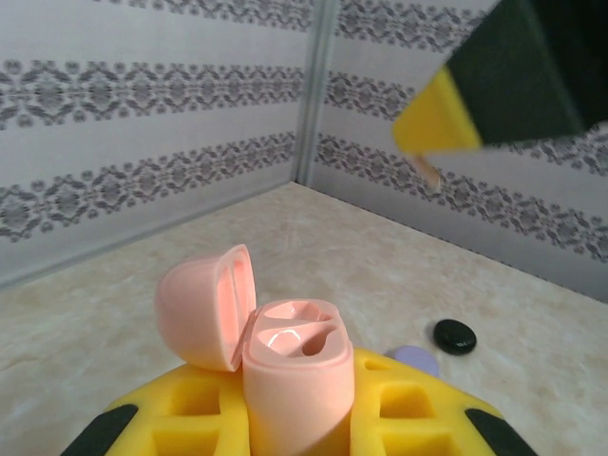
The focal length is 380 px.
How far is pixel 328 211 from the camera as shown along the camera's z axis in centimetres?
73.0

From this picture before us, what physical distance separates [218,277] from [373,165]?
76.4 centimetres

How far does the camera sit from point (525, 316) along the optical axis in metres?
0.510

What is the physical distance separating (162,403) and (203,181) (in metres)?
0.632

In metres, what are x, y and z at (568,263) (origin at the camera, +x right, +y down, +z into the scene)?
(0.468, 0.056, 0.638)

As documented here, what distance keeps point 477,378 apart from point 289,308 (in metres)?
0.393

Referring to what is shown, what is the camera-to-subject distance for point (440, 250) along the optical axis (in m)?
0.648

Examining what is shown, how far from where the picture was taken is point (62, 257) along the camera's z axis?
49.8 cm

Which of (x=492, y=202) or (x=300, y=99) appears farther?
(x=300, y=99)

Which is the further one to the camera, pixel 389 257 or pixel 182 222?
pixel 182 222

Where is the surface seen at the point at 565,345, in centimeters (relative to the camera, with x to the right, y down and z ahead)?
(33.9, 14.4, 46.7)

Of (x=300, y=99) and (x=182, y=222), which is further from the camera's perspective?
(x=300, y=99)

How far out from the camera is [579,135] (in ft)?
0.436

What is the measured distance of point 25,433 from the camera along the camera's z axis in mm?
288

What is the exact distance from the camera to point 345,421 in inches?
2.47

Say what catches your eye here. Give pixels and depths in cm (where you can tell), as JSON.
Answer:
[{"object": "round black disc", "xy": [456, 335], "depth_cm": 42.9}, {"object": "pale pink plastic charging case", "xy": [296, 375], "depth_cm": 5.9}, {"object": "round purple disc", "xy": [414, 359]}]

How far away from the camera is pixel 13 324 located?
14.96 inches

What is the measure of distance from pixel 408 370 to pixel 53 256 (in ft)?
1.764
